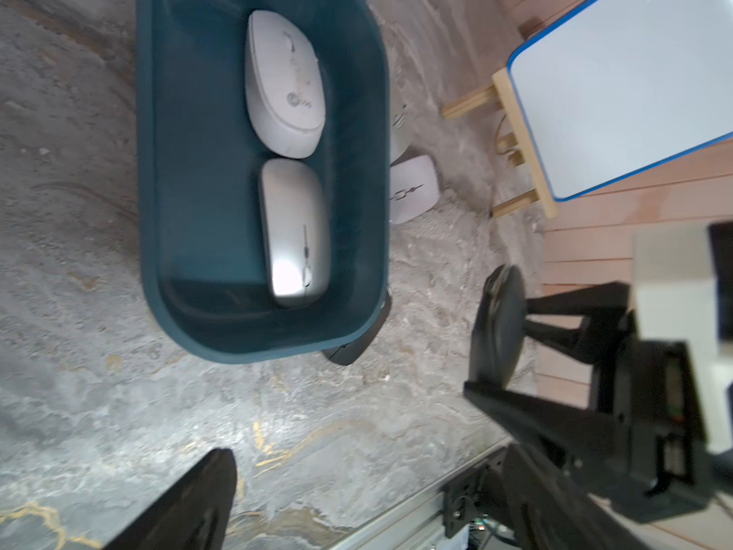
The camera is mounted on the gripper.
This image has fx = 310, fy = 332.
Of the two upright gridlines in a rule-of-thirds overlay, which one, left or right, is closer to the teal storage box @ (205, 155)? Left
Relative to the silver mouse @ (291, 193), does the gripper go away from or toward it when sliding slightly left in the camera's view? Toward
